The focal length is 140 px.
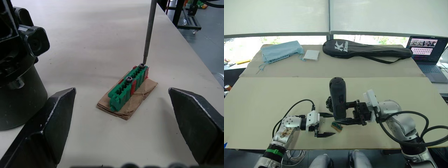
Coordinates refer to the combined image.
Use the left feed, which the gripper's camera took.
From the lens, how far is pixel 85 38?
7.33 inches

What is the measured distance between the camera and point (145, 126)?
9.2cm

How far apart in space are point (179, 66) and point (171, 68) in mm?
11

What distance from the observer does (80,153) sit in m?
0.079

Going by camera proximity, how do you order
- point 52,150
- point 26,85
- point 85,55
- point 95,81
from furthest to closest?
point 85,55
point 95,81
point 26,85
point 52,150

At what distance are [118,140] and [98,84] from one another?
52 millimetres

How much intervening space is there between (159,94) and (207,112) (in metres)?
0.050

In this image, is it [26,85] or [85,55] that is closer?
[26,85]

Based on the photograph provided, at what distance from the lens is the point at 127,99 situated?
0.106 m

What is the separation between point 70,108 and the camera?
9.2 cm

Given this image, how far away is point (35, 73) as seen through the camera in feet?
0.301

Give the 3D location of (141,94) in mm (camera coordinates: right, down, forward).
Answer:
(24, 9, 112)

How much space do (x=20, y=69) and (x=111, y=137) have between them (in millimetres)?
65

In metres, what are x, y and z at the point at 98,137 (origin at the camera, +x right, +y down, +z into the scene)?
(-0.009, 0.034, 0.087)

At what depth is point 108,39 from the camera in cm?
18.5

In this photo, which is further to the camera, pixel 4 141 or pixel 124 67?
pixel 124 67

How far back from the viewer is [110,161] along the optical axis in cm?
7.7

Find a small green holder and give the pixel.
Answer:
[128, 87]
